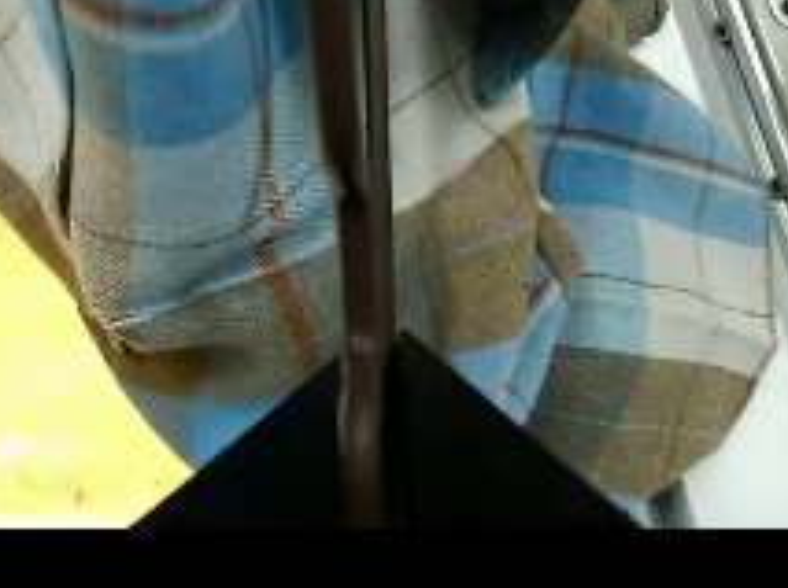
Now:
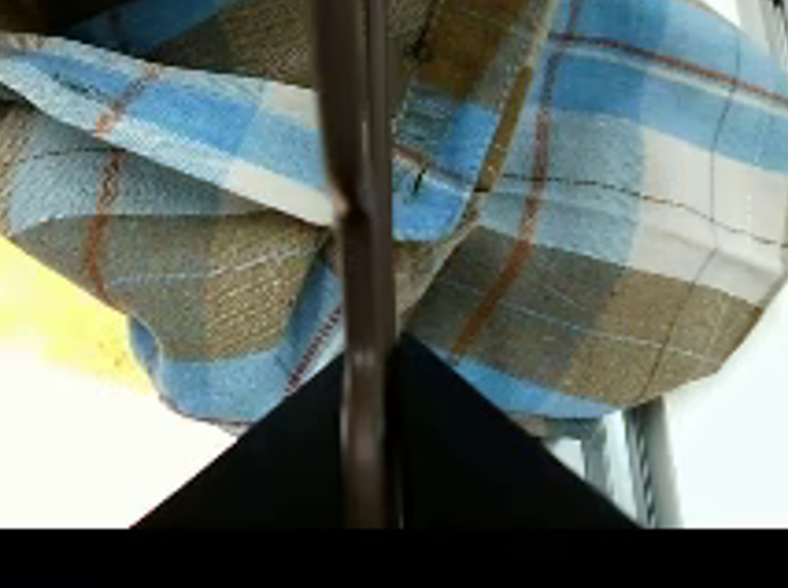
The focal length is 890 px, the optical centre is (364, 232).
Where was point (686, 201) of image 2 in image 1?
[684, 284]
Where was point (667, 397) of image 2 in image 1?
[687, 470]
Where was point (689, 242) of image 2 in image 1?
[690, 326]
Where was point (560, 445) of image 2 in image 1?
hidden
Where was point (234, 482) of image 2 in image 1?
on the gripper
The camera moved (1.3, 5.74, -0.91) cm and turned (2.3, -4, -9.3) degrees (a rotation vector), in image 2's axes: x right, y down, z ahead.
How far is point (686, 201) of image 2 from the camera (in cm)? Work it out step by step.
Match in image 1: (684, 284)
Lens distortion: small
Corrected for the turn = (684, 284) rotated by (-2.3, 4, 9.3) degrees = (741, 380)
Parallax in y = 380 - 201 = 179 px
Pixels from centre = 380 - 232 = 148 px
Depth = (focal length · move down - pixels from centre · move ahead) / parallax = (890 · 5.74 - 148 · (-0.91)) / 179 = (5108.6 - (-134.68)) / 179 = 5243.28 / 179 = 29.3 cm
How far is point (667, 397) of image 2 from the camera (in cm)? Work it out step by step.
Match in image 1: (687, 470)
Lens distortion: small
Corrected for the turn = (687, 470) rotated by (-2.3, 4, 9.3) degrees = (716, 572)
Parallax in y = 572 - 397 = 175 px
Pixels from centre = 572 - 232 = 340 px
Depth = (focal length · move down - pixels from centre · move ahead) / parallax = (890 · 5.74 - 340 · (-0.91)) / 175 = (5108.6 - (-309.4)) / 175 = 5418 / 175 = 31.0 cm
